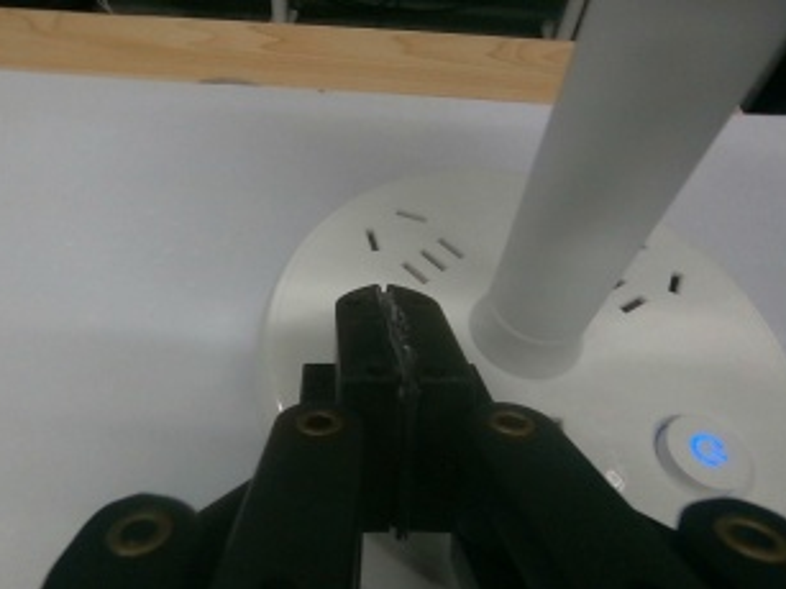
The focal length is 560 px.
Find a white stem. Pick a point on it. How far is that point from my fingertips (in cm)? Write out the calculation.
Where the fingertips would meet: pixel (370, 339), depth ≈ 11.2 cm
White stem: pixel (615, 165), depth ≈ 8.2 cm
Ahead = object depth - fingertip depth = 8.2 - 11.2 = -3.0 cm
Right of the fingertips ≈ 3.4 cm
Down from the fingertips ≈ -2.7 cm
Straight-line distance = √(ahead² + right² + down²) = √((-3.0)² + 3.4² + (-2.7)²) = 5.3 cm
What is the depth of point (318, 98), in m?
0.237
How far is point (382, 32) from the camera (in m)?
0.318
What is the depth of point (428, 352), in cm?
8.3
